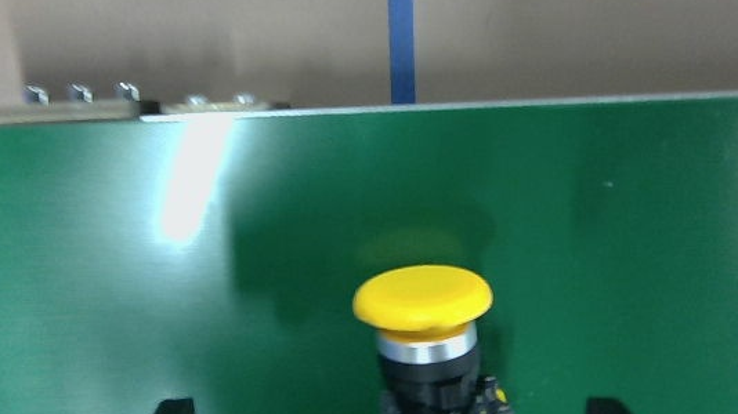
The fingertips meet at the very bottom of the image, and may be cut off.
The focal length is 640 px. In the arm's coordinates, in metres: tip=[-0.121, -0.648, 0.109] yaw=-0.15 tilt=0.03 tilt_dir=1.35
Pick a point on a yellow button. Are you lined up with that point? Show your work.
Yellow button: at (427, 300)
Where the gripper would land: (390, 378)
Gap right in the picture ≈ 0.011 m
Gap up in the picture ≈ 0.022 m
Picture right, in the arm's axes = (cos(yaw), sin(yaw)) = (cos(-0.15), sin(-0.15)) = (0.989, -0.149)
Picture up, in the arm's axes = (-sin(yaw), cos(yaw)) = (0.149, 0.989)
Move = gap right * picture right + gap up * picture up = 0.011 * (0.989, -0.149) + 0.022 * (0.149, 0.989) = (0.014, 0.020) m
Target = tip + move = (-0.121, -0.648) + (0.014, 0.020) = (-0.107, -0.628) m
Distance to move = sqrt(0.014^2 + 0.020^2) = 0.024 m
Lined up (within 0.02 m)? 0.024 >= 0.02, so no
